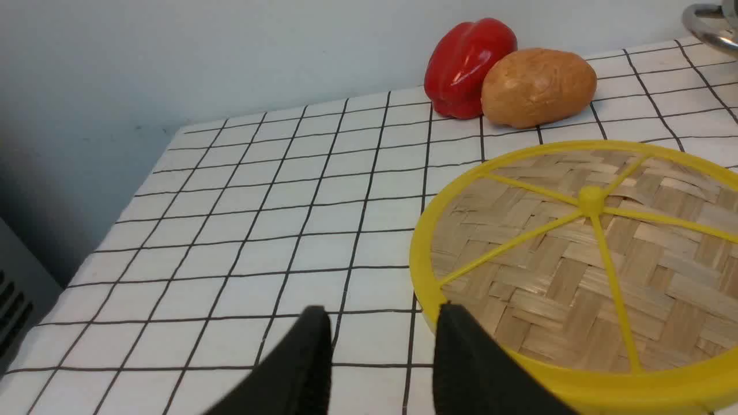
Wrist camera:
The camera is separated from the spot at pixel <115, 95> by 58.1cm.
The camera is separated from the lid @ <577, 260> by 28.6cm.
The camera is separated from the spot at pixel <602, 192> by 30.1cm.
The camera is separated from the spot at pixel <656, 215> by 29.6cm.
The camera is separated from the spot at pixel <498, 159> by 40.4cm.
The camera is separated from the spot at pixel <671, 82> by 46.2cm.
